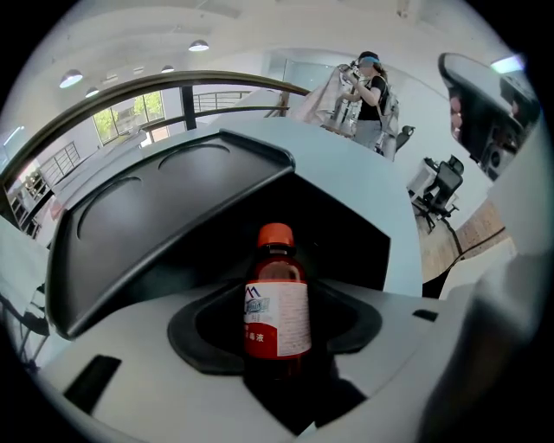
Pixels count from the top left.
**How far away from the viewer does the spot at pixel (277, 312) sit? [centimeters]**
6.8 cm.

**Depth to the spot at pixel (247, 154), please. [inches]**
5.5 in.

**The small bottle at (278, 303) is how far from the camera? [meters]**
0.070 m.

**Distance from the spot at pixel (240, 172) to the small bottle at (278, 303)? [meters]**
0.111 m.

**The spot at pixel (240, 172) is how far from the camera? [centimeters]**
11.7 cm.

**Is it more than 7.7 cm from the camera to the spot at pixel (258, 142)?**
Yes.

